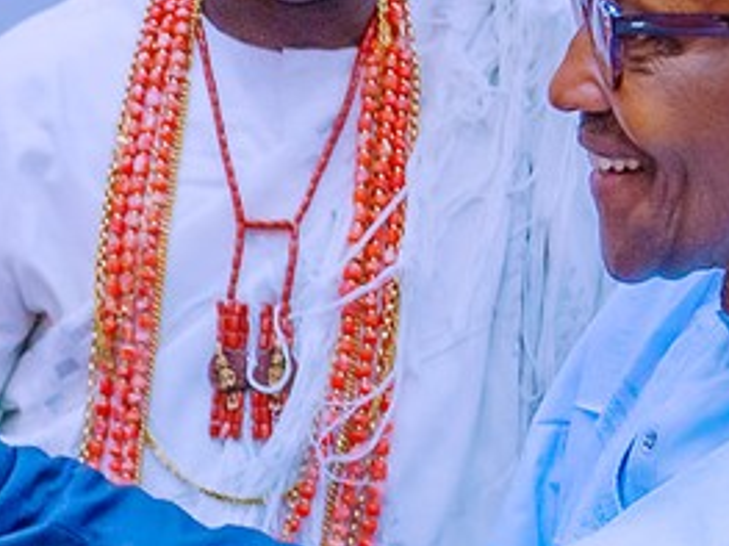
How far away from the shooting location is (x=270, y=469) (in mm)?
3266

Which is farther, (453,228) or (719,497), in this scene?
(453,228)

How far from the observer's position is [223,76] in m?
3.44

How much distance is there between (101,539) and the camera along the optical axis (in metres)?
2.60

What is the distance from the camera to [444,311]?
3.35 metres

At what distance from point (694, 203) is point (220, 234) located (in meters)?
1.33

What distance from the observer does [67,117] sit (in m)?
3.36

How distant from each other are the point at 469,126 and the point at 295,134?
0.26 meters

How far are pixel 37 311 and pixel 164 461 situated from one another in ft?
1.04

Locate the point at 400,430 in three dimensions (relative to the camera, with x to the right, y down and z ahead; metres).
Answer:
(0.05, 0.23, 3.32)

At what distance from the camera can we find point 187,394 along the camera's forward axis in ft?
10.8

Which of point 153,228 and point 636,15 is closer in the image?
point 636,15

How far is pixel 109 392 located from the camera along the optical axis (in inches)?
129

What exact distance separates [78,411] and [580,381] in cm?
103

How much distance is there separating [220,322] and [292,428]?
0.60 feet

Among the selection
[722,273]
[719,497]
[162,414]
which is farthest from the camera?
[162,414]

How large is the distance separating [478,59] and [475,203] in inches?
9.1

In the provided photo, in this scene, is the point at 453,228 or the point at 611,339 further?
the point at 453,228

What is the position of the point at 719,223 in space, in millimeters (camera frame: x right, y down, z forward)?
(314, -44, 2097)

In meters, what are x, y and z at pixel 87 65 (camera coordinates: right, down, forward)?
(-0.41, -0.31, 3.41)

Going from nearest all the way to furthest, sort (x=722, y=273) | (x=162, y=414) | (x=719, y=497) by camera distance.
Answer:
(x=719, y=497)
(x=722, y=273)
(x=162, y=414)

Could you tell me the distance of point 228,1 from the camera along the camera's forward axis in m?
3.44

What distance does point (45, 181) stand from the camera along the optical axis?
3339 mm
